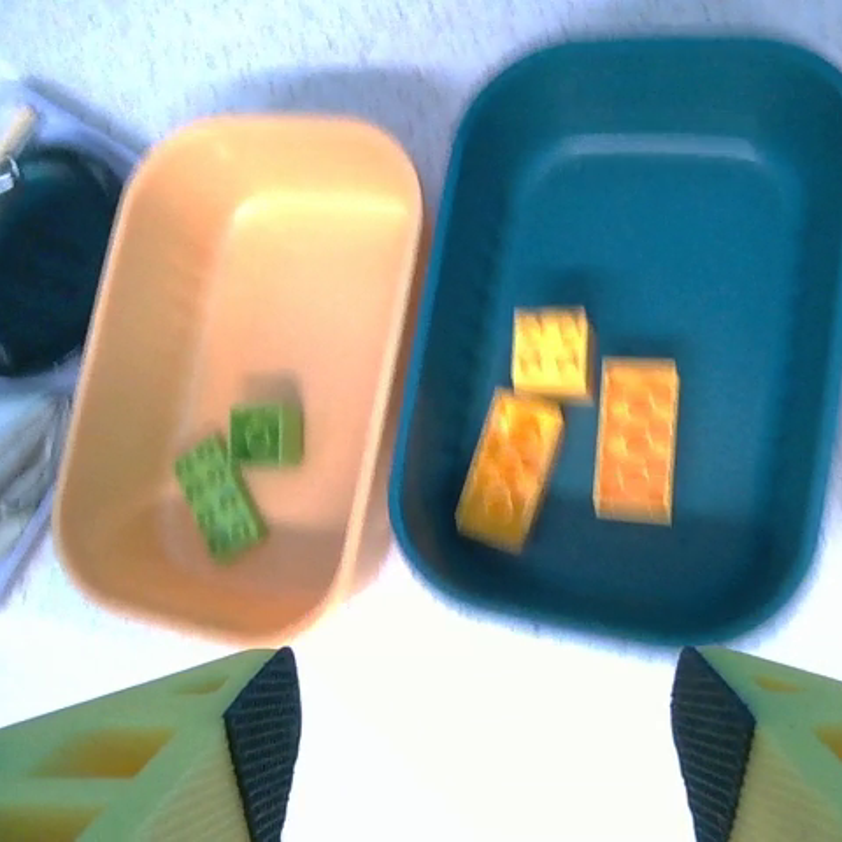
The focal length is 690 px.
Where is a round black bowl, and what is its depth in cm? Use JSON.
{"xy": [9, 255], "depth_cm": 43.2}
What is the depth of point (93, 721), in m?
0.069
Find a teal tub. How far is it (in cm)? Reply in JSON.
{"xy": [685, 193], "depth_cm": 32.8}
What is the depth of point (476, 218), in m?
0.320
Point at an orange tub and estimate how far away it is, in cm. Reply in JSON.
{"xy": [237, 264], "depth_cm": 39.1}
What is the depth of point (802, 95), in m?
0.273
